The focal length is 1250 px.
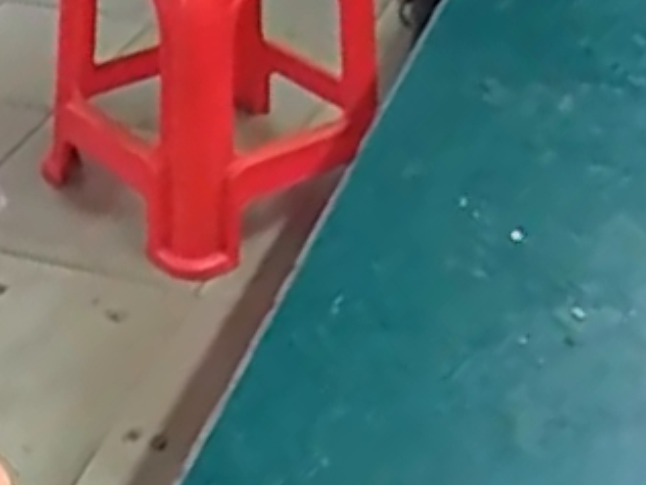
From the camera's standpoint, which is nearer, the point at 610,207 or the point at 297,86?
the point at 610,207

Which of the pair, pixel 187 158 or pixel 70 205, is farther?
pixel 70 205

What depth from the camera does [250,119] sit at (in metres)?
2.00

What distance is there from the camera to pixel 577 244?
45.8 cm

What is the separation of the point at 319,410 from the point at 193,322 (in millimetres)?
1290

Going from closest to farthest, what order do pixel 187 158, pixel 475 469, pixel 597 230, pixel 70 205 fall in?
pixel 475 469, pixel 597 230, pixel 187 158, pixel 70 205

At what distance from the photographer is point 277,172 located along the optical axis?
166.2cm

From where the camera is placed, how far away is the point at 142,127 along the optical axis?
1.61m

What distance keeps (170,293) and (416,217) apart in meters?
1.23

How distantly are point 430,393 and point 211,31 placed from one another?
1.17 meters

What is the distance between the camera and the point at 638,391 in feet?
1.31

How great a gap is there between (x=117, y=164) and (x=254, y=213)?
22.0cm

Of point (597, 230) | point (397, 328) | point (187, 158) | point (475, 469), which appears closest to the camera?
point (475, 469)

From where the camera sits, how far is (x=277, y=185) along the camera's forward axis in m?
1.66

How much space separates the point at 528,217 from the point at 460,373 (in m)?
0.10

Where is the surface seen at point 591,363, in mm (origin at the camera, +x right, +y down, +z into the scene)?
(86, 38, 409)

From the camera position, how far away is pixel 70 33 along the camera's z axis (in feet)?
5.67

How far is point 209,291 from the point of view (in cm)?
166.6

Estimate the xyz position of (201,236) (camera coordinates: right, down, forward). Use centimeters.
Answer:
(-15.7, -0.8, 161.5)

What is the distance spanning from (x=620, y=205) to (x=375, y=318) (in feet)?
0.41

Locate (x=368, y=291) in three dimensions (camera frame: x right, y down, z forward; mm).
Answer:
(16, 17, 431)

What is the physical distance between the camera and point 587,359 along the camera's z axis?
410mm

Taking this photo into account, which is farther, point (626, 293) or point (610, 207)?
point (610, 207)
